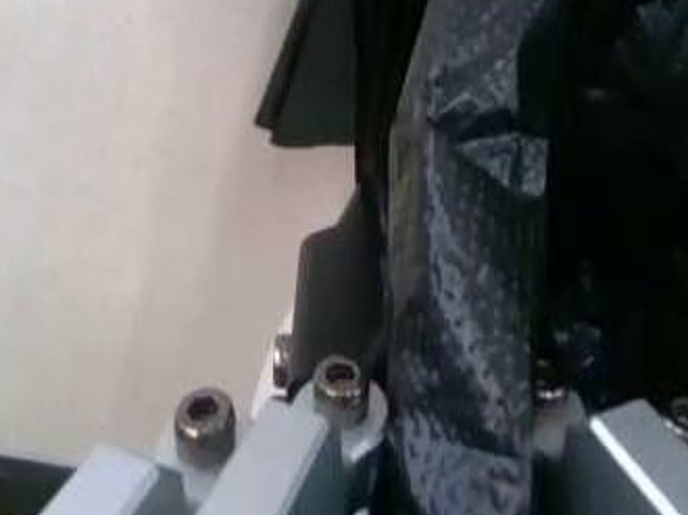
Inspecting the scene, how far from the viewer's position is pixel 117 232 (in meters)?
0.41

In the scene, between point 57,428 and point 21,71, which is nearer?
point 21,71

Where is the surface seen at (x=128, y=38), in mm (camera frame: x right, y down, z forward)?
(-110, -84, 339)

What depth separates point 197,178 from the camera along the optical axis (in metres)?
0.39

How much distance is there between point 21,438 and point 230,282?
19.1 cm

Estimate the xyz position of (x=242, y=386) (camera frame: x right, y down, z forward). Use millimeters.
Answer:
(-74, 71, 501)

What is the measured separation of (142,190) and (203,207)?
1.42 inches

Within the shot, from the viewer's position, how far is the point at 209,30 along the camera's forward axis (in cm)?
34.3

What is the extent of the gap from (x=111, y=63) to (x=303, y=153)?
0.370 feet

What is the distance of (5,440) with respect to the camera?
49.1 cm

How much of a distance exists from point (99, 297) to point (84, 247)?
0.03m

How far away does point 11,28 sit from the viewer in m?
0.33

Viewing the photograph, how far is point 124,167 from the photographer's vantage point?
380 mm

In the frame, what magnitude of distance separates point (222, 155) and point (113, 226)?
7.6 centimetres

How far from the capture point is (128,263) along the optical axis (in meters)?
0.42

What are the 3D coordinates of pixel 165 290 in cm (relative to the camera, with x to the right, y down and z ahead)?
(-11.5, 1.6, 43.6)

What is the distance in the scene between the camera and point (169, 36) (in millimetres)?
341

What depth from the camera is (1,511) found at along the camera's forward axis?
1.711ft

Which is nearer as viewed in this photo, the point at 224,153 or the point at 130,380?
the point at 224,153

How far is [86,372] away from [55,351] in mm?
25
